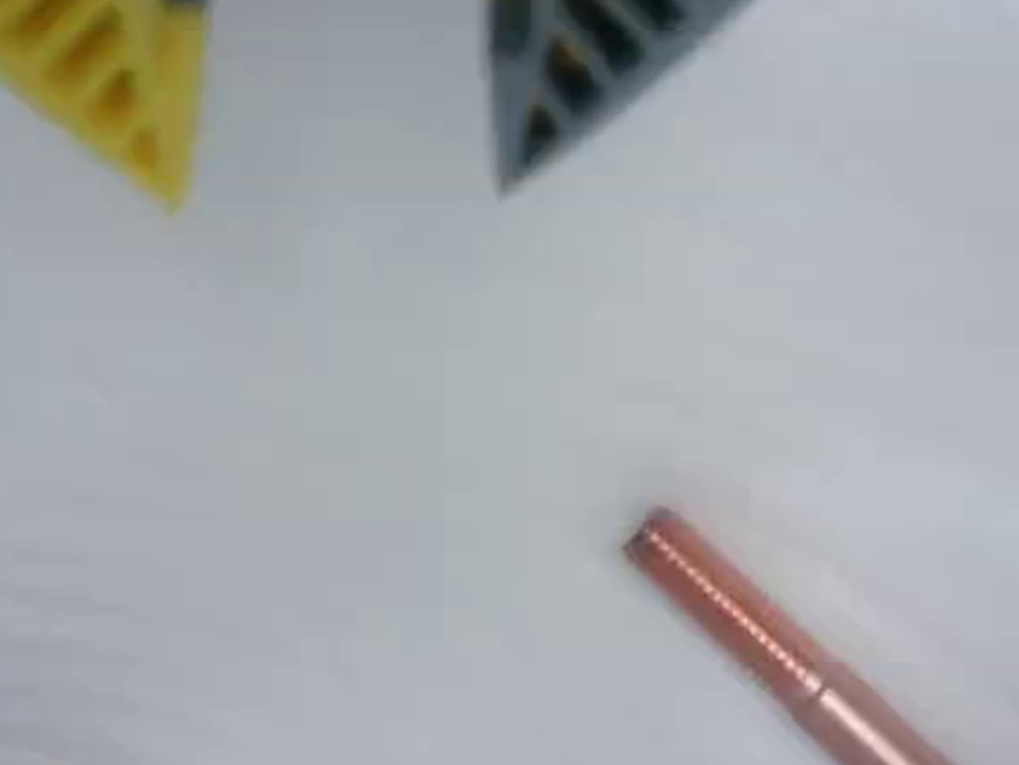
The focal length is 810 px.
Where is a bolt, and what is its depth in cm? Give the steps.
Position in the image: (780, 646)
Edge pixels: (766, 688), (812, 639)
Size in the image = √((812 - 766)² + (688 - 639)²) = 67 px
Actual size ≈ 1.6 cm
Depth = focal length × actual size / size in the image = 810 × 1.6 / 67 = 19.3 cm
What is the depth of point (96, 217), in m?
0.20
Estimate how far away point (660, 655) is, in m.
0.20
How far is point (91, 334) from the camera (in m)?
0.20
